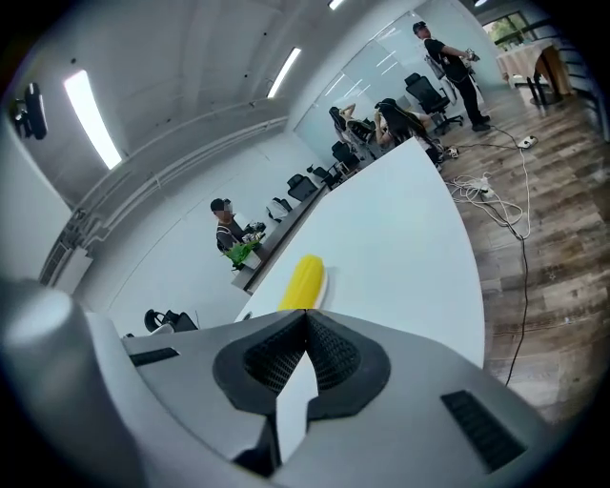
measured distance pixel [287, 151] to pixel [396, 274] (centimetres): 472.5
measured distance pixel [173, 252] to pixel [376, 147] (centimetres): 401.0
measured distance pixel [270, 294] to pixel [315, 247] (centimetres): 19.7
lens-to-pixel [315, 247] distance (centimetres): 42.0
